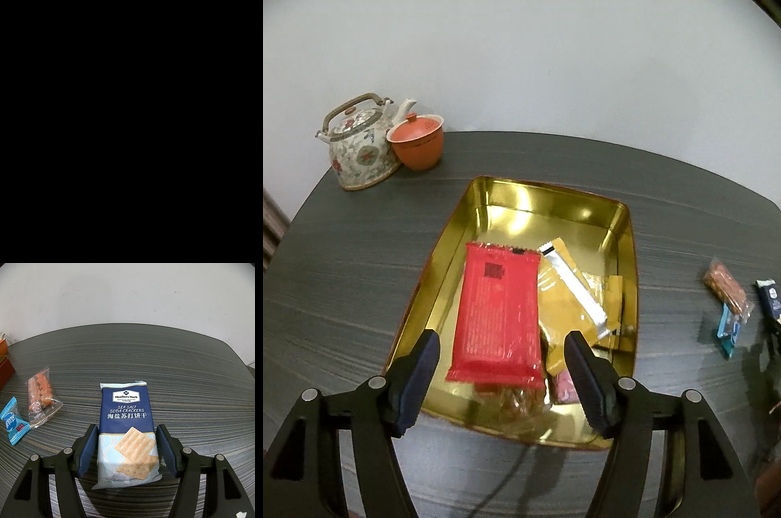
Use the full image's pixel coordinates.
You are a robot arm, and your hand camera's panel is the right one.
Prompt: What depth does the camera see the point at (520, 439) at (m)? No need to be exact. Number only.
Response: 0.13

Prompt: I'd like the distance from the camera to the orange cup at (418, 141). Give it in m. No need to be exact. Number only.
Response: 0.29

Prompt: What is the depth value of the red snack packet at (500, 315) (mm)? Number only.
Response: 157

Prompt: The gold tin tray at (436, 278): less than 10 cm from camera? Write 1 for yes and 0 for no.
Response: 0

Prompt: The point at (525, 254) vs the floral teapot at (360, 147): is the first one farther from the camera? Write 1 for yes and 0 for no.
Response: 0

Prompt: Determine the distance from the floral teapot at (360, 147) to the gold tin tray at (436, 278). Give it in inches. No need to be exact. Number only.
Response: 10

